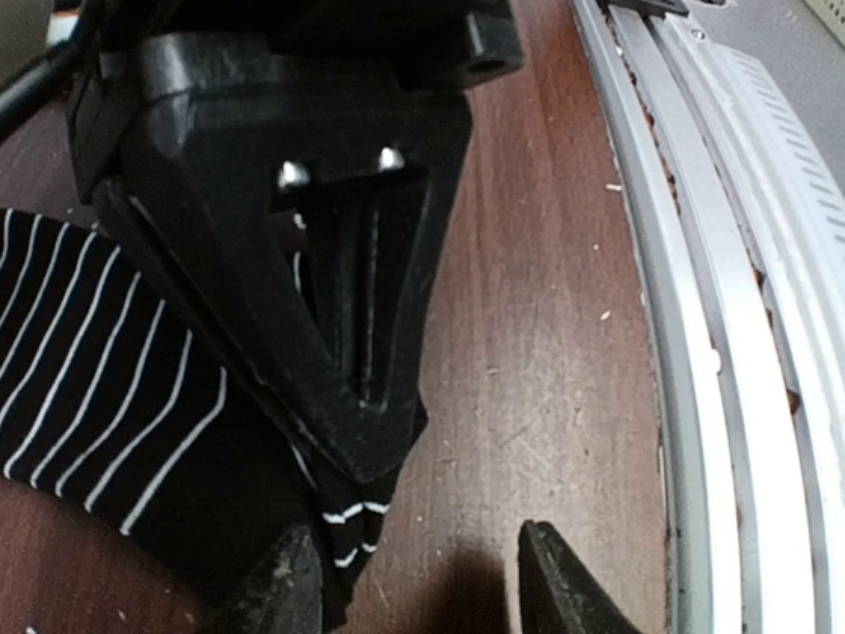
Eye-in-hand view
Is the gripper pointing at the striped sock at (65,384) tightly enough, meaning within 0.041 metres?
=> no
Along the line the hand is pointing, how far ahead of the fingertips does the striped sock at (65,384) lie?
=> roughly 2.6 centimetres
